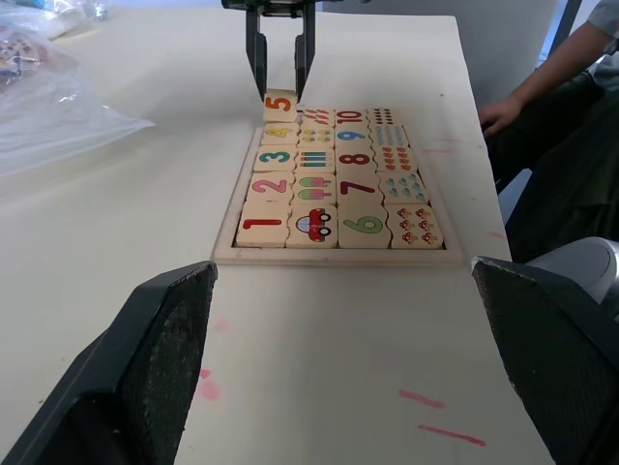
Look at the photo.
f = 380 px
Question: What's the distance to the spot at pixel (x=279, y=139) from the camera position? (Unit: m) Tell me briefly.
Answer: From where the picture was taken, the spot at pixel (x=279, y=139) is about 0.296 m away.

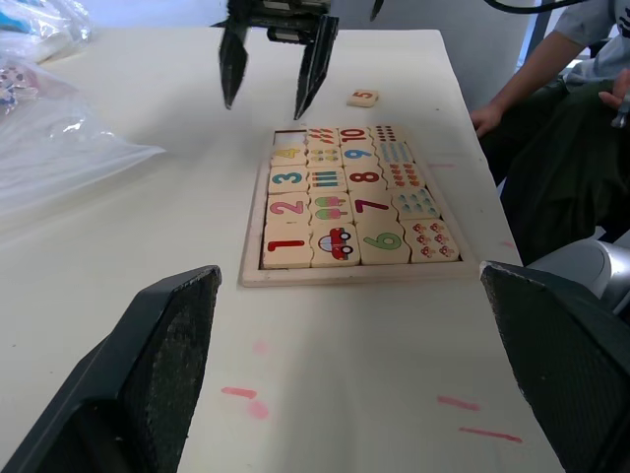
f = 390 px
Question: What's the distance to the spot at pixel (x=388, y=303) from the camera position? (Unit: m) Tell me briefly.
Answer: From where the picture was taken, the spot at pixel (x=388, y=303) is about 0.198 m away.

